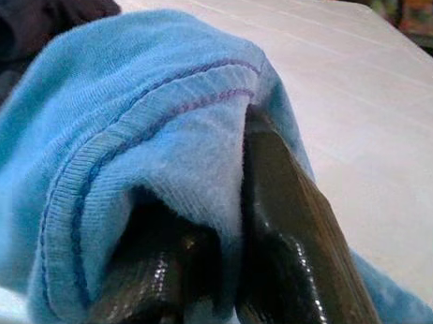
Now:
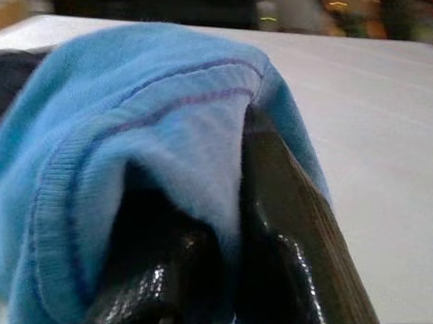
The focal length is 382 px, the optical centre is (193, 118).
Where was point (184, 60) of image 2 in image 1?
on the gripper
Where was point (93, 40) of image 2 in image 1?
on the gripper
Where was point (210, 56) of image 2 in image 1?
on the gripper
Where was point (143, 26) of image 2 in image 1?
on the gripper
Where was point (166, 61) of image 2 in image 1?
on the gripper
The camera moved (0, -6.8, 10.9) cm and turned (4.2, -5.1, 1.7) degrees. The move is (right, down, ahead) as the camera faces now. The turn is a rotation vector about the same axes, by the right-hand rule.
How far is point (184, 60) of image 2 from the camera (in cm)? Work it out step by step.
In image 1: it moves with the camera, so can't triangulate
Estimated depth ≈ 7.8 cm
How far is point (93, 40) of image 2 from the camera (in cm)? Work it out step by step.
In image 1: it moves with the camera, so can't triangulate
Estimated depth ≈ 9.7 cm
